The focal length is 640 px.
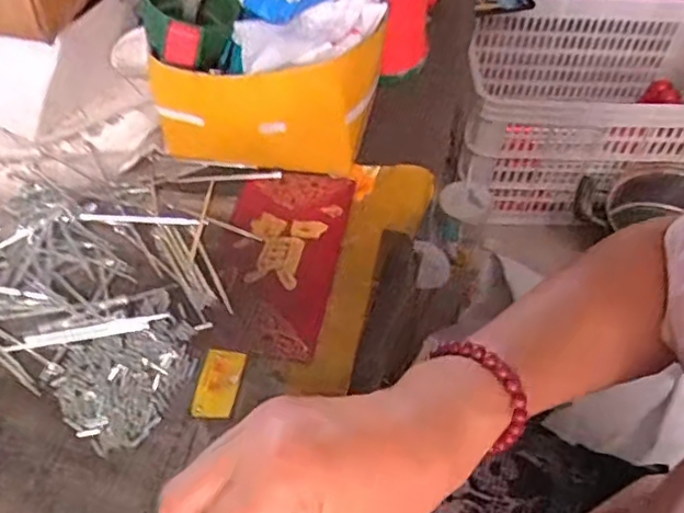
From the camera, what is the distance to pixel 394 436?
0.889 feet

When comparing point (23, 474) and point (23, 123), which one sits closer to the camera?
point (23, 474)

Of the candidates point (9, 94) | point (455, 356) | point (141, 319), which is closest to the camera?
point (455, 356)

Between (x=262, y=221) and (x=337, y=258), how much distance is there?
0.066 m

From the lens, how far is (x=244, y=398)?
0.383 meters

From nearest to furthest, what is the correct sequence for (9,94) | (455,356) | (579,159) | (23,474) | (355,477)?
(355,477)
(455,356)
(23,474)
(9,94)
(579,159)

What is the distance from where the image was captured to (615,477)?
19.58 inches

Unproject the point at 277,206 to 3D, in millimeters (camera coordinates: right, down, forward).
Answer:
(-48, -38, 484)

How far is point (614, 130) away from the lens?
3.678 ft

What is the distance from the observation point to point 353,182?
0.499 meters

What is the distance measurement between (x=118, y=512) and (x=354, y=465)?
15.7 cm

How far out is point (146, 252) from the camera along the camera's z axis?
1.513 feet

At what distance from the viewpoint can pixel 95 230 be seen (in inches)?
18.42

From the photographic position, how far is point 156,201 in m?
0.490

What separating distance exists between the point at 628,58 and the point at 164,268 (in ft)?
4.250

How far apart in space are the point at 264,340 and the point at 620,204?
0.990 meters

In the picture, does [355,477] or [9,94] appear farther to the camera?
[9,94]

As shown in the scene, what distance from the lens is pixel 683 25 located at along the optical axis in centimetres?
132.9

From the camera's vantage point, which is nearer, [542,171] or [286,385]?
[286,385]

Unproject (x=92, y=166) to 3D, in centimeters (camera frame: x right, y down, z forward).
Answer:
(-20.1, -7.3, 51.8)

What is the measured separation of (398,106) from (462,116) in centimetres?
12.1

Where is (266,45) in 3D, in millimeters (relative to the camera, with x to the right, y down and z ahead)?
(-49, -138, 423)

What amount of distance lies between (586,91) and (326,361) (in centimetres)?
127.3
